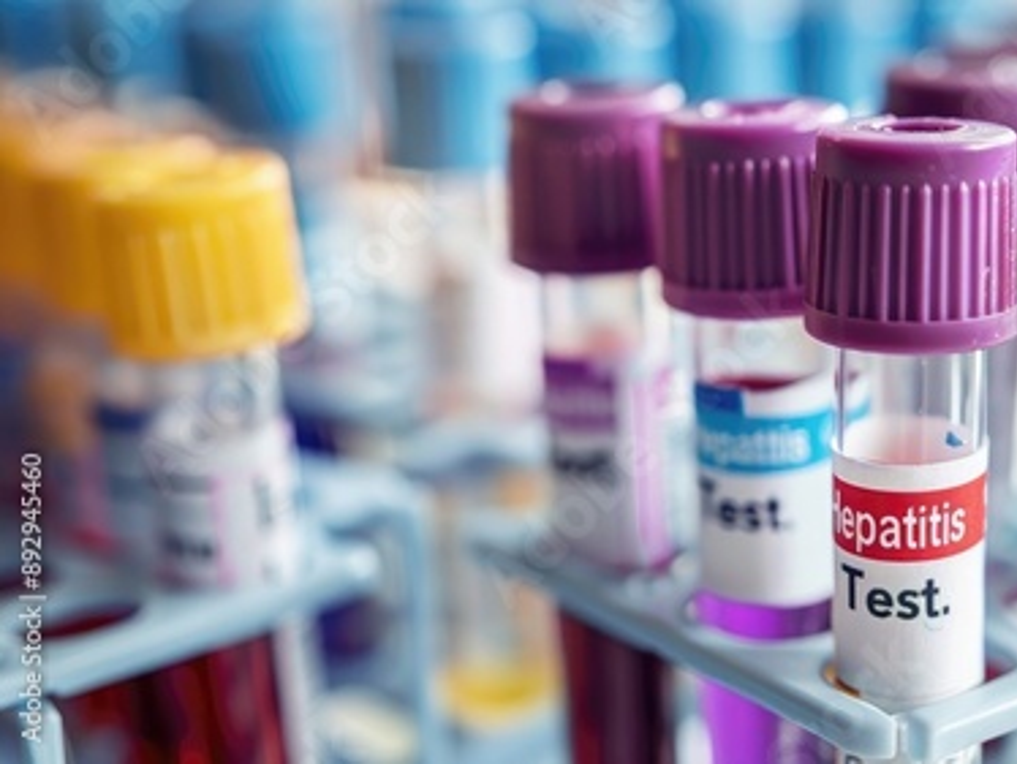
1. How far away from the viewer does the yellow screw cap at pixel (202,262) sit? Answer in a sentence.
The yellow screw cap at pixel (202,262) is at a depth of 21.9 cm.
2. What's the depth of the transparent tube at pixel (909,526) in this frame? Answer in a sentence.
The transparent tube at pixel (909,526) is at a depth of 19.0 cm.
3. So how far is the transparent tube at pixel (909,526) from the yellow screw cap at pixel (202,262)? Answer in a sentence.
A string stretched from the transparent tube at pixel (909,526) to the yellow screw cap at pixel (202,262) would measure 7.4 cm.
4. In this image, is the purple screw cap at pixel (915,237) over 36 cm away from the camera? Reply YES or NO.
NO
